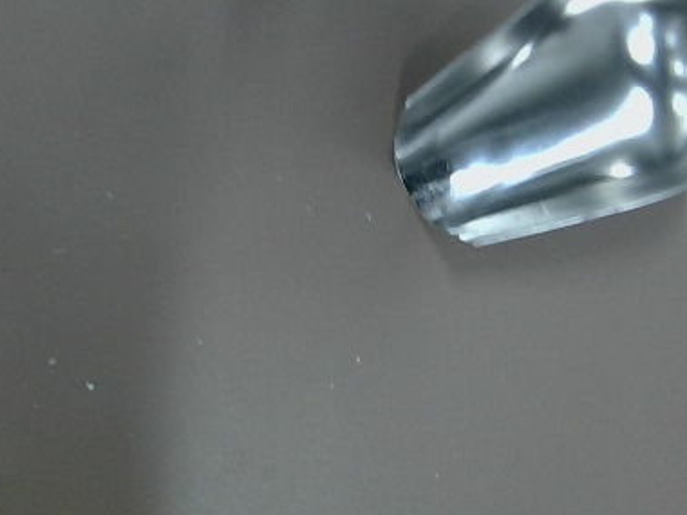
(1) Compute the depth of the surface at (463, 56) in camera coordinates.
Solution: 382 millimetres
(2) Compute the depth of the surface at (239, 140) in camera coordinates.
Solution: 379 millimetres
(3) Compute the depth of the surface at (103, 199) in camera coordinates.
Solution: 373 millimetres
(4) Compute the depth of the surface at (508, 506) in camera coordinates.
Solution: 398 millimetres
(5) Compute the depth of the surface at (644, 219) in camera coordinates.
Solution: 402 millimetres
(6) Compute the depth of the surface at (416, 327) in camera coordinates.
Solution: 391 millimetres
